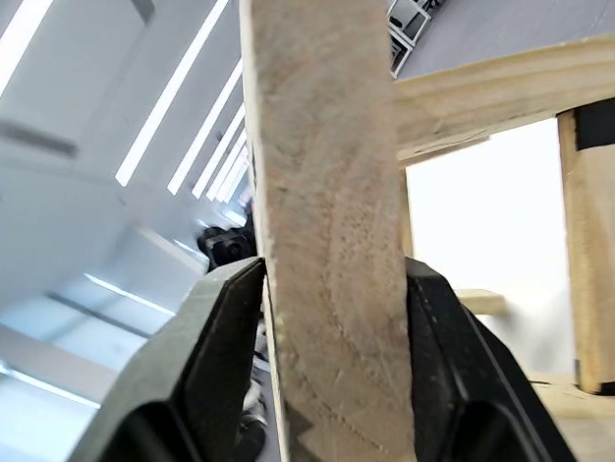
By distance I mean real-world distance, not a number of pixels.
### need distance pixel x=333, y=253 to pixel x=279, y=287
15 mm

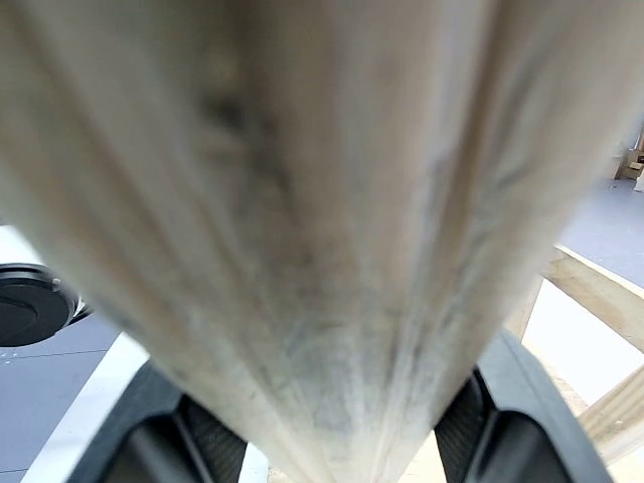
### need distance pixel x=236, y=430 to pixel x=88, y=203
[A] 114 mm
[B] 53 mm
B

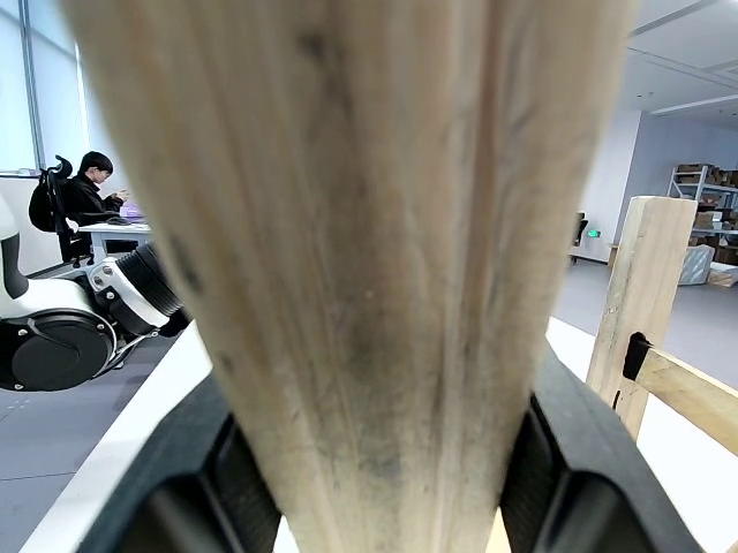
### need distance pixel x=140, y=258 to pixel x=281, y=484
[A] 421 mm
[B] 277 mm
B

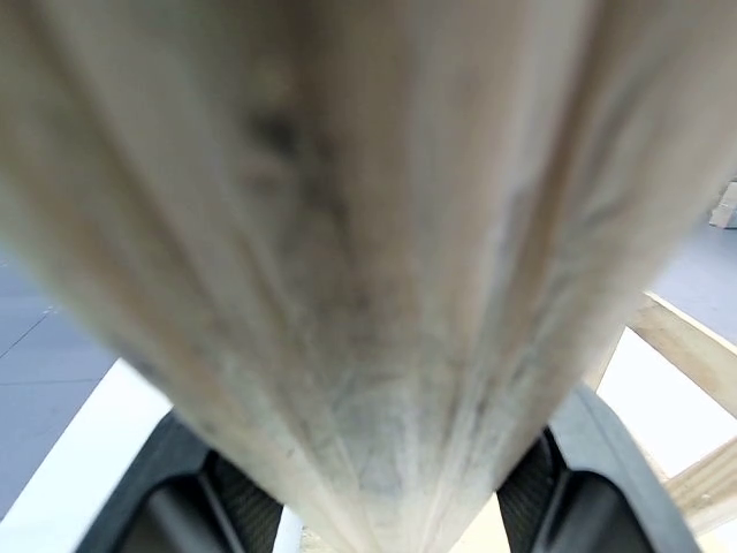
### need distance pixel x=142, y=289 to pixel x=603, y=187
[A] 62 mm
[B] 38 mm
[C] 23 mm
A

